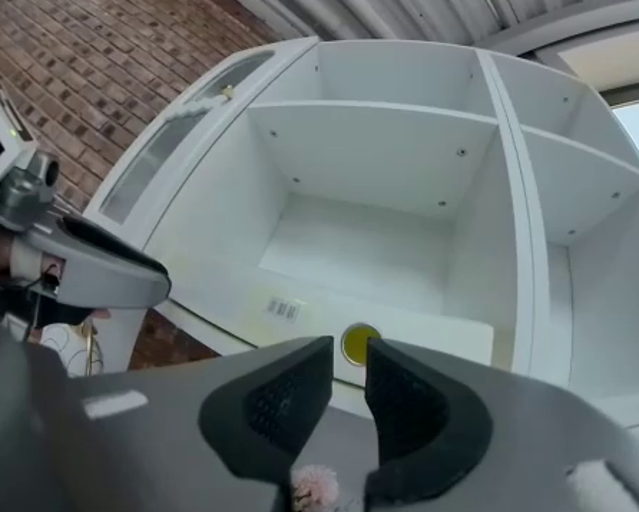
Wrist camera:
**Question:** Tell me if pixel (301, 228) is farther away than pixel (257, 329). Write 1 for yes and 0 for no.
**Answer:** 1

**Question:** Calculate the distance from pixel (257, 329) to pixel (331, 49). I need it in centimetres.
**Answer:** Roughly 59.6 cm.

**Question:** Say how far pixel (447, 162) is from pixel (437, 129). I need it in centimetres.
**Answer:** Roughly 6.0 cm.

**Question:** 90 cm — is pixel (331, 49) closer than that to the camera? Write 1 for yes and 0 for no.
**Answer:** 1

**Question:** depth of pixel (225, 329)
I need it in centimetres.
**Answer:** Roughly 16.8 cm.

**Question:** Find the distance between pixel (460, 99) and the camera. I need it in centimetres.
**Answer:** Roughly 36.6 cm.

